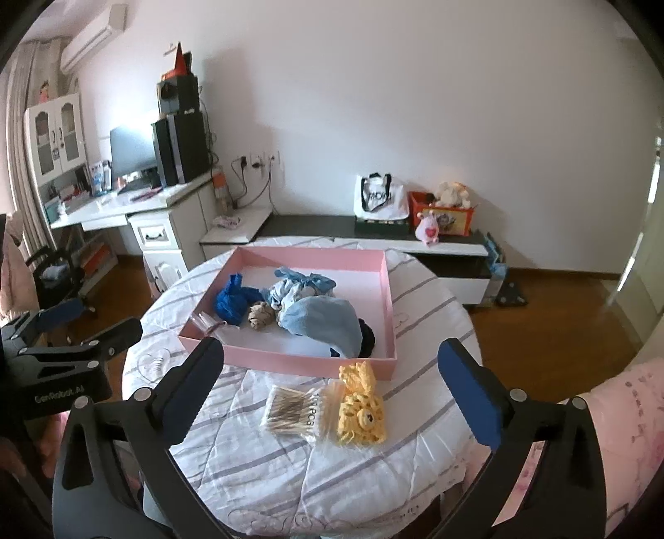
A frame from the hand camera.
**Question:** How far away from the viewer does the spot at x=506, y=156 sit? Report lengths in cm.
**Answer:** 124.1 centimetres.

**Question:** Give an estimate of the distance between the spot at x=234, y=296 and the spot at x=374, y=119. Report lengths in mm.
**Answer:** Roughly 1282 millimetres in a straight line.

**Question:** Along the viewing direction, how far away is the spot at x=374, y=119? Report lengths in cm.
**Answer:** Roughly 124.0 centimetres.

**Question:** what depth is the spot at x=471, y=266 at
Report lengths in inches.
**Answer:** Maybe 51.0 inches.

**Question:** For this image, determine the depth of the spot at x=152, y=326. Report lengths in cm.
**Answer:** I'd say 38.3 centimetres.

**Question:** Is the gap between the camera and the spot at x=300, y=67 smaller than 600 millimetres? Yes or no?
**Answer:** no

